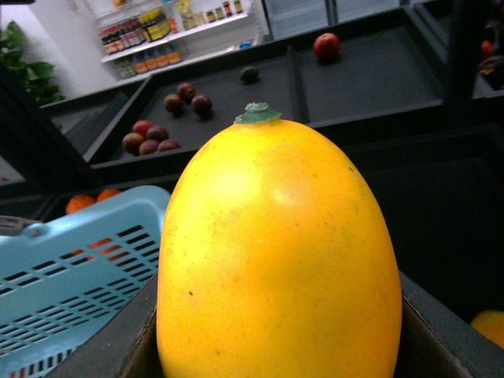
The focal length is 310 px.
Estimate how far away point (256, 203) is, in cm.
6.3
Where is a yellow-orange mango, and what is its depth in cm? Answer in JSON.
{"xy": [275, 243], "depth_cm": 6.1}
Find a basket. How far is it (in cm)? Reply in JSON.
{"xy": [71, 276], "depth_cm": 31.4}
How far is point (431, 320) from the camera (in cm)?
7.0
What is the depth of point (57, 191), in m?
1.02
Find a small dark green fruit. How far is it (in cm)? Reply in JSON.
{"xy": [248, 75], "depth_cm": 128.0}
